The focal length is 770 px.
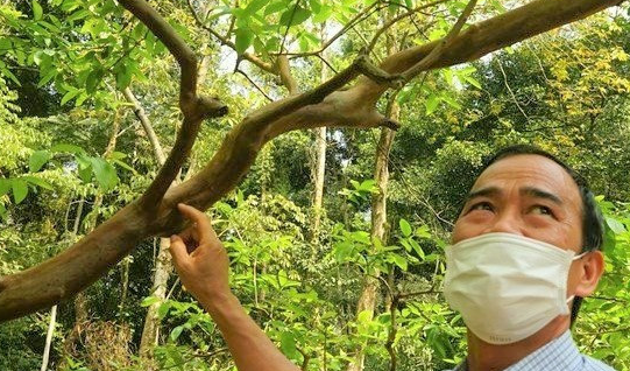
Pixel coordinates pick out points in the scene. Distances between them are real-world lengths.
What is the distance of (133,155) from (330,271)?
11.1 feet

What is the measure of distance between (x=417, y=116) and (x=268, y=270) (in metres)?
10.8

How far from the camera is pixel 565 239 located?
46.8 inches

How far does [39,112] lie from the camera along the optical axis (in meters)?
15.6

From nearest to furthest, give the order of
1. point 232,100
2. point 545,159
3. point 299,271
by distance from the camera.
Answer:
point 545,159 → point 232,100 → point 299,271

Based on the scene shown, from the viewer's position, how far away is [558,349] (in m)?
1.05

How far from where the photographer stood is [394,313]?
2.25 metres

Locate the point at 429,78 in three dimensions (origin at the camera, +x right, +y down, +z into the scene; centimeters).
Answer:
(40, -37, 267)

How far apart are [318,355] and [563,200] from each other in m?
1.99

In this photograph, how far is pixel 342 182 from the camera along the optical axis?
17.0 metres

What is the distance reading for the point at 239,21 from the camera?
1.78 metres

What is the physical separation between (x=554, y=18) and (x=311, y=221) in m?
11.3

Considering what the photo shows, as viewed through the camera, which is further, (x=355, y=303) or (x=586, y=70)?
(x=355, y=303)

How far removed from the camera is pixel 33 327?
44.7 feet

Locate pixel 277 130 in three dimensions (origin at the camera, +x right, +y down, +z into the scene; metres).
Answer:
(-0.07, -0.10, 1.49)

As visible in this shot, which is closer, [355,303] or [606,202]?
[606,202]

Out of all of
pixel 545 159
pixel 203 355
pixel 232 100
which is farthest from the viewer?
pixel 232 100

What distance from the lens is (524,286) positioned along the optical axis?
1.13 m

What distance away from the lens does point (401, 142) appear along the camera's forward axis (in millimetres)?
15585

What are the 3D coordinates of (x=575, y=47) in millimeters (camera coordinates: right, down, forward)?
(3178, -1681, 9254)

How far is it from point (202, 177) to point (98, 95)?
1205 mm

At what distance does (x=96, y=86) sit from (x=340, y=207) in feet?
45.8

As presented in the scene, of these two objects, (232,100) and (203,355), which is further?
(232,100)
